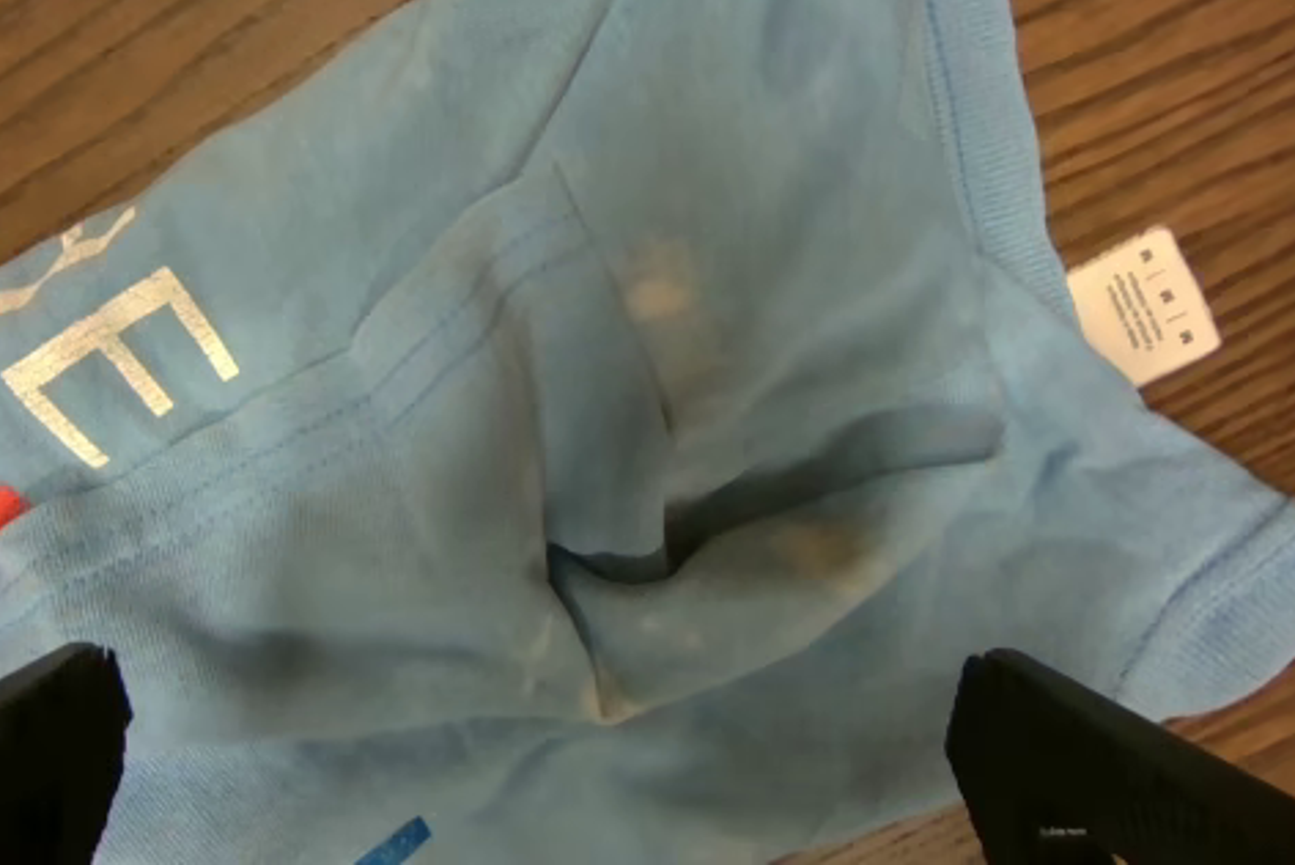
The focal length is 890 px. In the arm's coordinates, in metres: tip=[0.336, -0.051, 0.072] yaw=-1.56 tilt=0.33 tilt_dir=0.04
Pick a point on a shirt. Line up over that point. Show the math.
Shirt: at (602, 457)
Where the gripper would land: (541, 531)
Error right in the picture ≈ 0.011 m
Error up in the picture ≈ 0.012 m
Picture right, in the arm's axes = (cos(yaw), sin(yaw)) = (cos(-1.56), sin(-1.56)) = (0.011, -1.000)
Picture up, in the arm's axes = (-sin(yaw), cos(yaw)) = (1.000, 0.011)
Move = error right · picture right + error up · picture up = 0.011 · (0.011, -1.000) + 0.012 · (1.000, 0.011) = (0.012, -0.011) m
Goal = tip + move = (0.336, -0.051) + (0.012, -0.011) = (0.348, -0.062) m
Length of the move = √(0.012² + (-0.011)²) = 0.016 m
Lined up before the move (within 0.02 m)? 0.016 < 0.02, so yes
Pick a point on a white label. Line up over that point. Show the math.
White label: at (1148, 308)
Where the gripper would land: (541, 531)
Error right in the picture ≈ 0.116 m
Error up in the picture ≈ 0.039 m
Picture right, in the arm's axes = (cos(yaw), sin(yaw)) = (cos(-1.56), sin(-1.56)) = (0.011, -1.000)
Picture up, in the arm's axes = (-sin(yaw), cos(yaw)) = (1.000, 0.011)
Move = error right · picture right + error up · picture up = 0.116 · (0.011, -1.000) + 0.039 · (1.000, 0.011) = (0.040, -0.116) m
Goal = tip + move = (0.336, -0.051) + (0.040, -0.116) = (0.376, -0.167) m
Length of the move = √(0.040² + (-0.116)²) = 0.123 m
Lined up before the move (within 0.02 m)? 0.123 ≥ 0.02, so no
